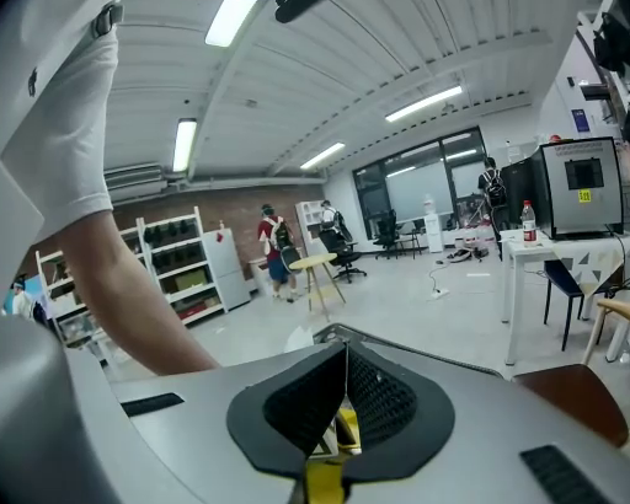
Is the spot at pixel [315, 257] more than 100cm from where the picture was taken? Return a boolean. true
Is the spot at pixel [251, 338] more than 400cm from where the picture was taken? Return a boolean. false
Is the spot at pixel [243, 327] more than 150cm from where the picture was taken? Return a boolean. true
